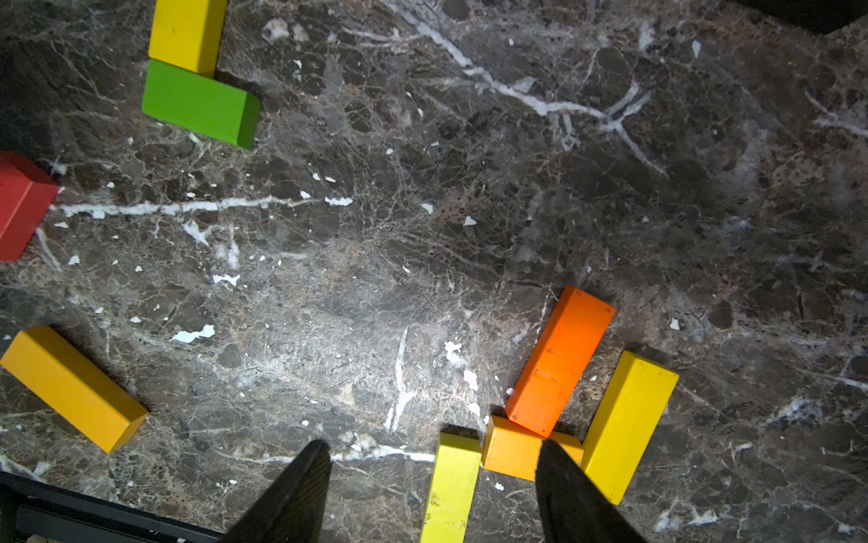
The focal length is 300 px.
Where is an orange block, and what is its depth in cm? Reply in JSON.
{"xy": [583, 315], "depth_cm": 18.7}
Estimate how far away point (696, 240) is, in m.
0.19
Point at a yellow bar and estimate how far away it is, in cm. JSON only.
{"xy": [640, 389], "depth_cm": 19.1}
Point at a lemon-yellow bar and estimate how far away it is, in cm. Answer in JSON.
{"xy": [188, 21], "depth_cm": 17.5}
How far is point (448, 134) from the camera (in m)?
0.19
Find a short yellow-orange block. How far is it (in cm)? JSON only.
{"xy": [88, 408], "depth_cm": 20.5}
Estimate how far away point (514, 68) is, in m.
0.19
